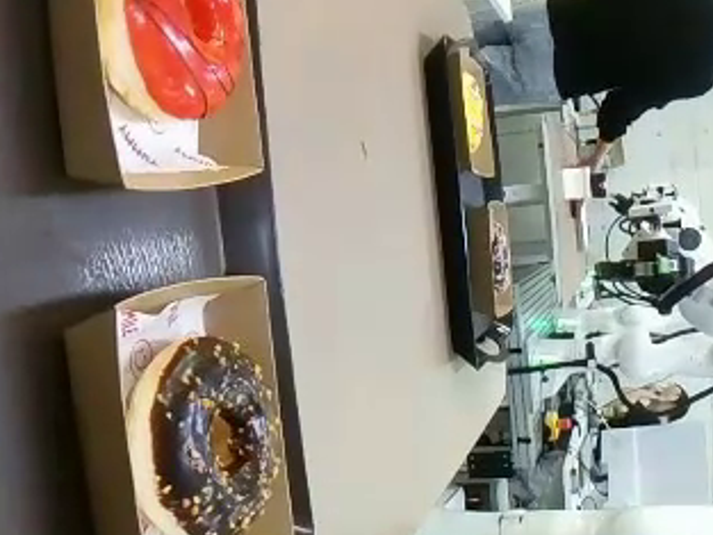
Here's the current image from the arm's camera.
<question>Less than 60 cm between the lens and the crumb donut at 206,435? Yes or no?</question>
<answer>yes</answer>
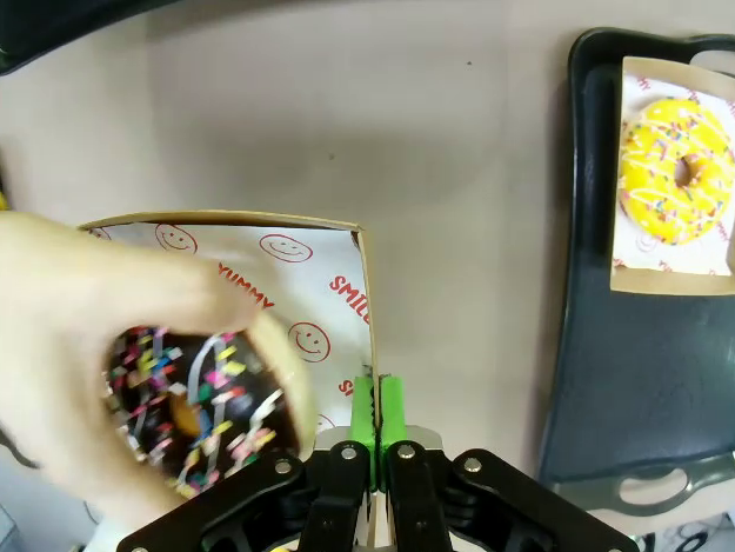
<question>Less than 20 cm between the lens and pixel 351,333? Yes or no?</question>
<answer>yes</answer>
